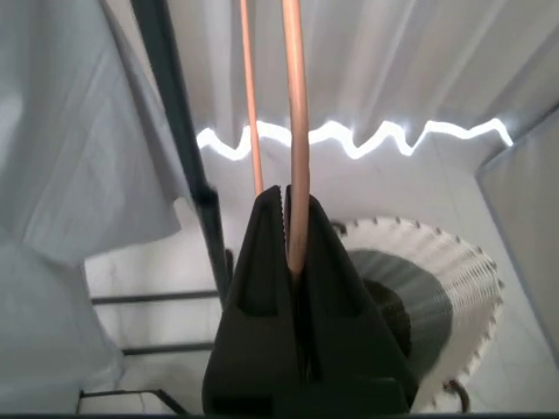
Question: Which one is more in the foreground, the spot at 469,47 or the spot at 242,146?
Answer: the spot at 469,47

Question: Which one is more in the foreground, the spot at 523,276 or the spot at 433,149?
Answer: the spot at 523,276

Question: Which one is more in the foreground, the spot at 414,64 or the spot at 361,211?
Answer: the spot at 414,64

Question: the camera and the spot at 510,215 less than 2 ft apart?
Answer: no

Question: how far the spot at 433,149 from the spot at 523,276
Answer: 1.6 ft

